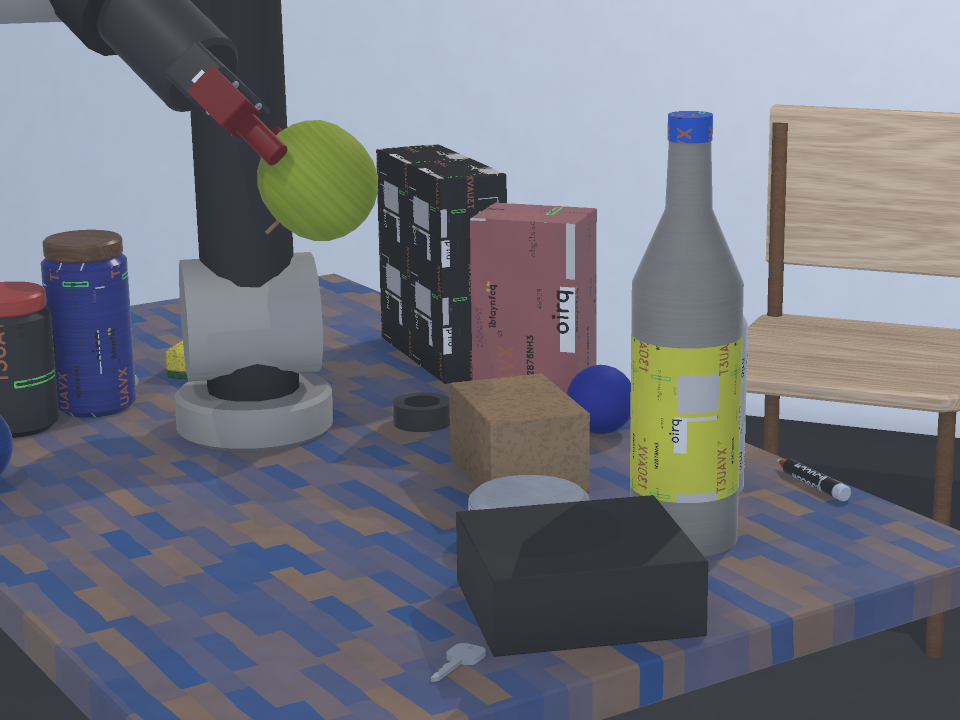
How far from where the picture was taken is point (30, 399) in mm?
1592

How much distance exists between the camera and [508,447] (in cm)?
142.6

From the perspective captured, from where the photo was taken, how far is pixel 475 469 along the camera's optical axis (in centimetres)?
146.7

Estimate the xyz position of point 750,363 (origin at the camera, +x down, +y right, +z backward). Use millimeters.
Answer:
(6, 461, -3290)

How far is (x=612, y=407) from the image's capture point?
155.9 cm

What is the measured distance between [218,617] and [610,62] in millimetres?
3291

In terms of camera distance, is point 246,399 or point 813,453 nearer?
point 246,399

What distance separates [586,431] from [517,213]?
10.22 inches

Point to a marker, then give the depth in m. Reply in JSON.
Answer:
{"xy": [816, 479], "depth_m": 1.450}

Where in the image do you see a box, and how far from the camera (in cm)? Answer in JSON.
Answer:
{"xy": [533, 291], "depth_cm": 161.0}

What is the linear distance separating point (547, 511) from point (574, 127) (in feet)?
10.69

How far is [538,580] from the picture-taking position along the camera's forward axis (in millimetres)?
1173

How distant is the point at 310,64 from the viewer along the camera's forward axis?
15.362 feet

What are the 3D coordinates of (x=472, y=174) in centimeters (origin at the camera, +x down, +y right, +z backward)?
(-16.3, -0.7, -169.7)

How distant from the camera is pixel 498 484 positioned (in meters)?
1.38

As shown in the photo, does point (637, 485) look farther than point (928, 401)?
No

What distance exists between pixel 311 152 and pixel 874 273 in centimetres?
333.2

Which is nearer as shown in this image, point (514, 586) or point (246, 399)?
point (514, 586)

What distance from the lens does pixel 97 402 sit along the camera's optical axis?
1.64m
